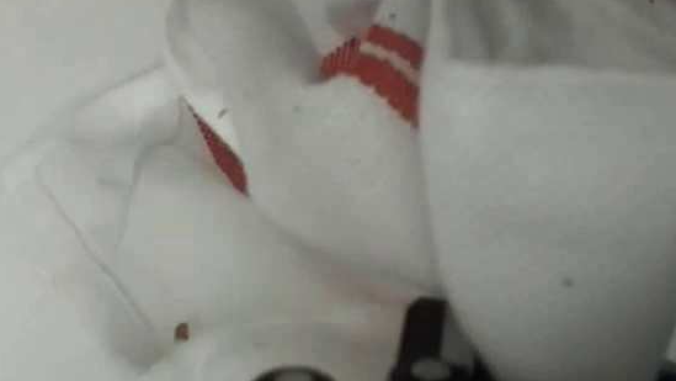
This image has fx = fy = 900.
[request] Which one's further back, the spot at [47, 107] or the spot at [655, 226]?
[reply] spot at [47, 107]
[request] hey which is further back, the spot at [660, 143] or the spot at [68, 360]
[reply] spot at [68, 360]
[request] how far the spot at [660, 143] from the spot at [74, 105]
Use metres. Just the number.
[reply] 0.222
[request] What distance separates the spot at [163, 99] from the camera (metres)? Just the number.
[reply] 0.300
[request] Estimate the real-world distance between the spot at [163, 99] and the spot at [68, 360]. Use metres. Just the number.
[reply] 0.104
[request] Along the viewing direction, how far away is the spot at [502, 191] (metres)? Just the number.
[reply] 0.137
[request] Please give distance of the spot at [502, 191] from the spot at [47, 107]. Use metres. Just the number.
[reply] 0.212
